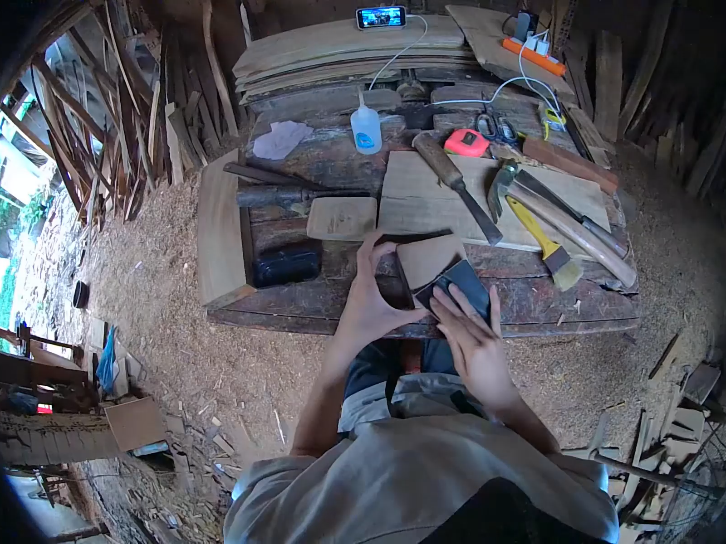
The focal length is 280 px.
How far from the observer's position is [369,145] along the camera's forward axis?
449 millimetres

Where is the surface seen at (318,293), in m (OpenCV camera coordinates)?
(-0.067, 0.031, 0.411)

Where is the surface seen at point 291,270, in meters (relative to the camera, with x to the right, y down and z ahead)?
(-0.111, -0.003, 0.424)

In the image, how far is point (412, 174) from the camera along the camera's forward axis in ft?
1.43

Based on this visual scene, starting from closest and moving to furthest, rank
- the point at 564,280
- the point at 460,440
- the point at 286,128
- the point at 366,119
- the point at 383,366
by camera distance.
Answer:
the point at 460,440
the point at 564,280
the point at 366,119
the point at 286,128
the point at 383,366

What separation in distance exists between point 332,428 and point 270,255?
0.953ft

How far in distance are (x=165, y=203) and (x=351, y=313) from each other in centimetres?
209.8

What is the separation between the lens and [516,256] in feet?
1.28

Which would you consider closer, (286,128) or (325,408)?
(325,408)

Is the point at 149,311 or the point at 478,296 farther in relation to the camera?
the point at 149,311

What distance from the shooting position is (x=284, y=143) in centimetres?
50.2

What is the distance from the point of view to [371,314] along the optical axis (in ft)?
1.13

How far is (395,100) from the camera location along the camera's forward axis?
0.52 m

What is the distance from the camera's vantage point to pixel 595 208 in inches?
14.74

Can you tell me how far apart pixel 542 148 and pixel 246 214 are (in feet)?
1.84

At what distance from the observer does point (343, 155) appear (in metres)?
0.49

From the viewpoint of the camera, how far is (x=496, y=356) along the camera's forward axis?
288 millimetres

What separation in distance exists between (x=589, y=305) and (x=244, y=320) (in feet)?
1.88

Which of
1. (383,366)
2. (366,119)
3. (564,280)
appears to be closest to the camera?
(564,280)

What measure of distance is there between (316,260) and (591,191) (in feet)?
1.74

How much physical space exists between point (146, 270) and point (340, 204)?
1870mm

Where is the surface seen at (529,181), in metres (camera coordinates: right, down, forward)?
(0.267, -0.149, 0.375)

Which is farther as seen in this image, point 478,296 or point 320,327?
point 320,327
